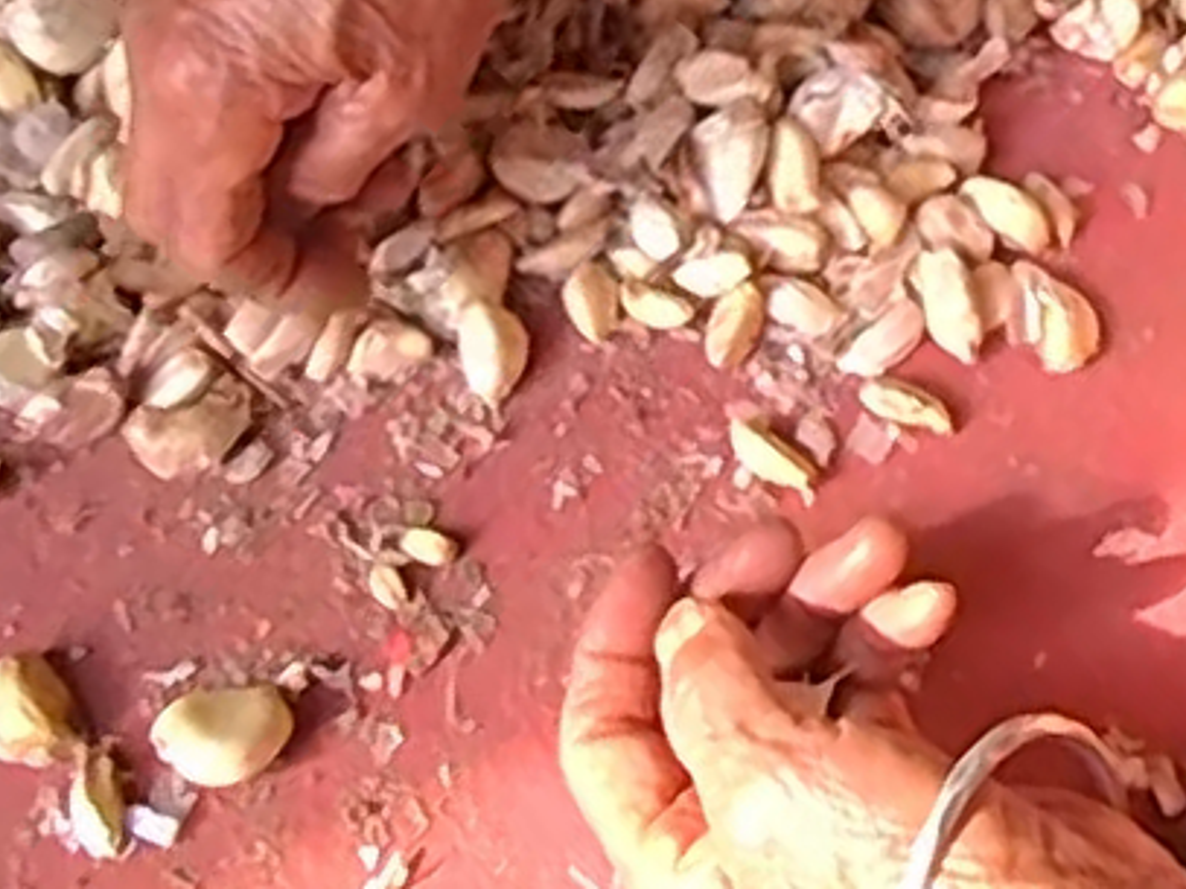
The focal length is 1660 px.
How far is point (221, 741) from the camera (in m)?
0.358
